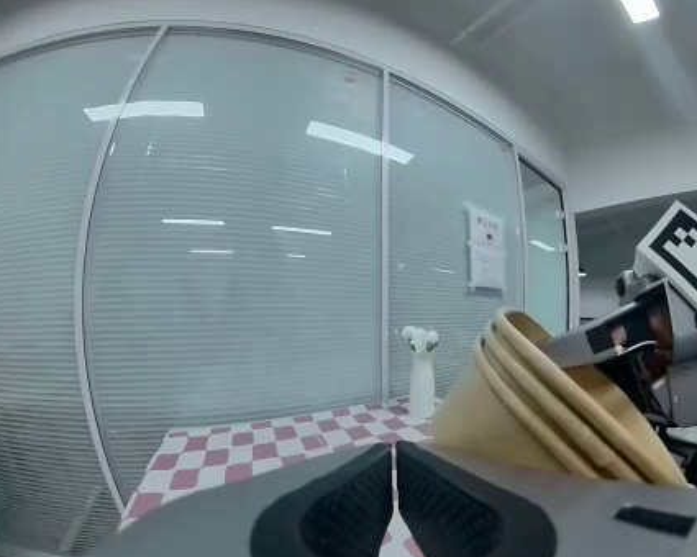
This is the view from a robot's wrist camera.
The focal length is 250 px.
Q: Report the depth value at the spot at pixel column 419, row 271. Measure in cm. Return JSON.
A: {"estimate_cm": 109.3}
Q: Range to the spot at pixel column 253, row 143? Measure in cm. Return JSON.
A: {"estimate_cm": 89.1}
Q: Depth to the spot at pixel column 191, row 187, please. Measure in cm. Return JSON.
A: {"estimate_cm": 79.7}
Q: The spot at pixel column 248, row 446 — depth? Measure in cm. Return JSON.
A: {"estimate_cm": 57.7}
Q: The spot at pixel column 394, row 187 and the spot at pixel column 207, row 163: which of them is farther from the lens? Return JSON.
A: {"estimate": "spot at pixel column 394, row 187"}
